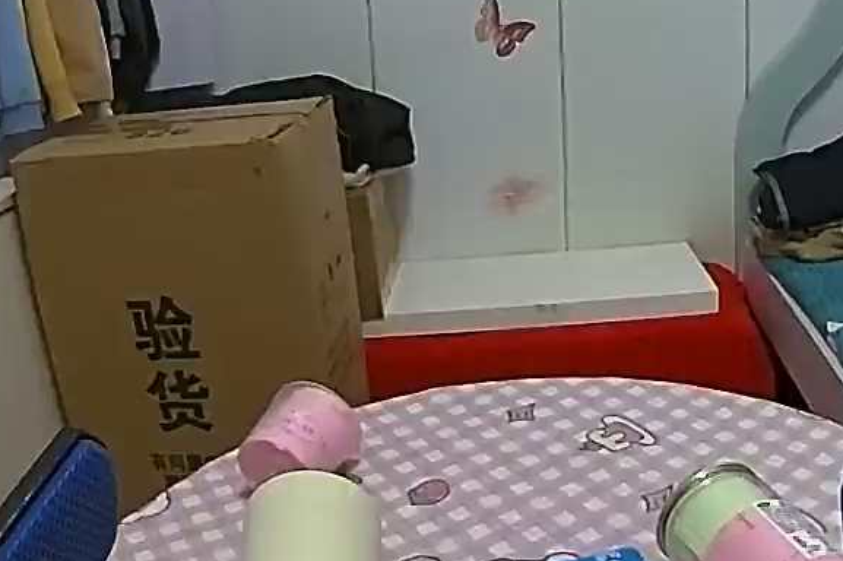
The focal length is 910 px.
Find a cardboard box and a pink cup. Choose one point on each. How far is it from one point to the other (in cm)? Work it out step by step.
Cardboard box: at (373, 193), depth ≈ 169.6 cm
Pink cup: at (309, 424), depth ≈ 58.0 cm
Difference across the image ≈ 16.3 cm
Depth difference = 169.6 − 58.0 = 111.6 cm
Distance = √(difference across the image² + depth difference²) = √(16.3² + 111.6²) = 112.8 cm
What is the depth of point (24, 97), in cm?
132.0
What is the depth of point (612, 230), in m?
1.949
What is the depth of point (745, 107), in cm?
186.9
